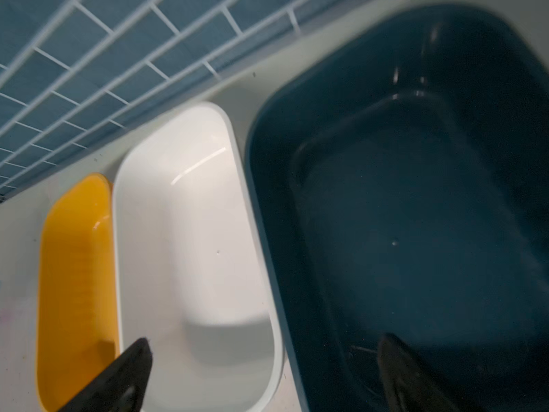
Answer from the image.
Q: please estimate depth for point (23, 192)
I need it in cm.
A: Roughly 52 cm.
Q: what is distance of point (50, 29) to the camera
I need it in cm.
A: I'd say 25 cm.
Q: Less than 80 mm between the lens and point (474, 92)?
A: no
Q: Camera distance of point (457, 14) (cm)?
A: It's 15 cm away.
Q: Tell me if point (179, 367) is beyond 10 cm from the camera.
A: yes
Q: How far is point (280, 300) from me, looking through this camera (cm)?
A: Its depth is about 16 cm.
